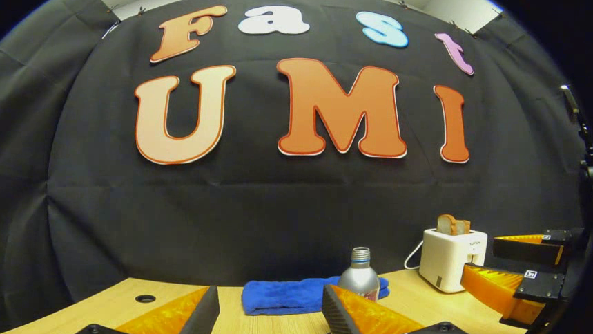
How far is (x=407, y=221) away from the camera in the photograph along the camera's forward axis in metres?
0.558

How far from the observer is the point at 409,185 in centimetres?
55.7

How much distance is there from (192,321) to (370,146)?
1.820 ft

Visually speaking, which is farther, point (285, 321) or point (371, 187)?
point (371, 187)

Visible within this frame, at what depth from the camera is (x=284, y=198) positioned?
53.6 cm

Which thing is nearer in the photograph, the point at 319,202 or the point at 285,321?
the point at 285,321

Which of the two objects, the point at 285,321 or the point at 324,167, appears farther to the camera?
the point at 324,167

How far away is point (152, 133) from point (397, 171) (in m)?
0.666

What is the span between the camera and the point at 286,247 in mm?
532

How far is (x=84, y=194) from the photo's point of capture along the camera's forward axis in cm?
41.6

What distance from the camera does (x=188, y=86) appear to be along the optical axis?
535 mm

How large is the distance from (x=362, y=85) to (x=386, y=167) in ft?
0.863

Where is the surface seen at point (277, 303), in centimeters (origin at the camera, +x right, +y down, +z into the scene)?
(-3.1, 32.6, 38.6)

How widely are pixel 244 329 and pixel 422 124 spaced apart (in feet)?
2.420

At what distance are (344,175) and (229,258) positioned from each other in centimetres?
38.8

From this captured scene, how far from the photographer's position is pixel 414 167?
0.563 meters

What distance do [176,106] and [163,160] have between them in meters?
0.174

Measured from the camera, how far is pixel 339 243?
542mm

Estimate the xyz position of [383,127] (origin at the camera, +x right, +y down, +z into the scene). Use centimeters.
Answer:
(23.5, -12.5, 55.7)

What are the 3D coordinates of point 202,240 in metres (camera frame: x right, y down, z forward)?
(-0.244, 0.214, 0.509)

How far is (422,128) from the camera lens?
1.892 ft
